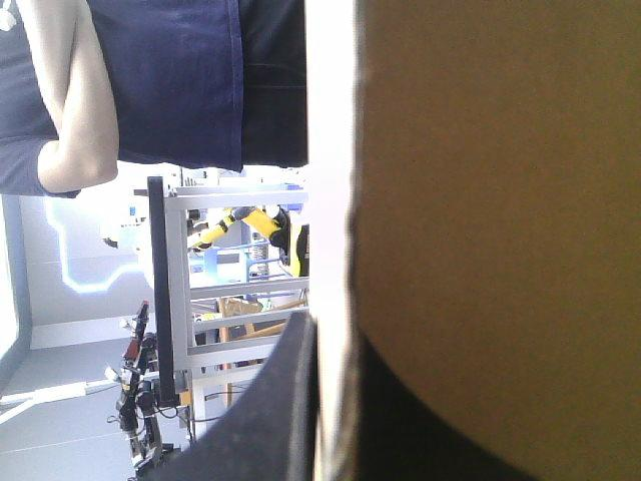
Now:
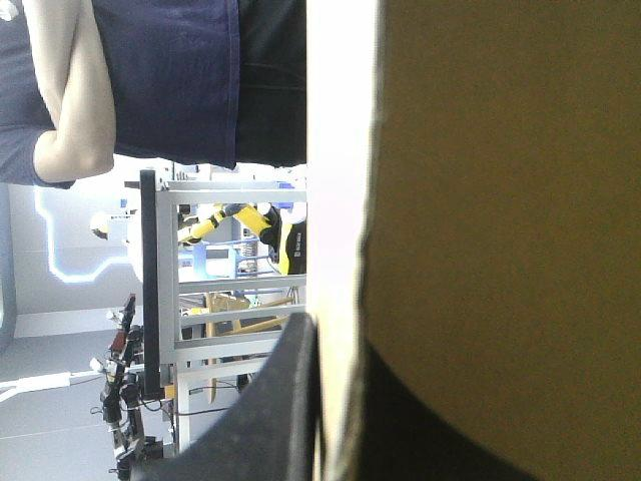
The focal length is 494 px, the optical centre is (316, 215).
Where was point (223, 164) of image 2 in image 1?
[230, 167]
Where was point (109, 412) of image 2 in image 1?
[126, 420]
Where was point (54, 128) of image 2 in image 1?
[57, 137]
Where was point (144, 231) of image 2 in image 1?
[153, 238]
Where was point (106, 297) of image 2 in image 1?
[120, 305]
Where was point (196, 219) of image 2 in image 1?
[206, 225]
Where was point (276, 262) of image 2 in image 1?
[287, 264]
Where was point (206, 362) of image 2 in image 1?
[221, 367]
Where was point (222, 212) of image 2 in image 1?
[231, 217]
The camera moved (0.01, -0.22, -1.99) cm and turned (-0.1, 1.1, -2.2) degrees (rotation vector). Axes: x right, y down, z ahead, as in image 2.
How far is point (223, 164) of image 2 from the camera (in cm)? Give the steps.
In image 1: (230, 167)
Lens distortion: small
Corrected for the turn = (230, 167) rotated by (0.1, -1.1, 2.2) degrees = (222, 162)
Shift in y = 162 − 164 = -2 px, too small to triangulate
Estimated depth ≈ 107.9 cm
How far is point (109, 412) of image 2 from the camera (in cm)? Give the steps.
In image 1: (126, 420)
Lens distortion: small
Corrected for the turn = (126, 420) rotated by (0.1, -1.1, 2.2) degrees = (107, 413)
Shift in x = 107 − 109 = -2 px, too small to triangulate
Estimated depth ≈ 202.0 cm
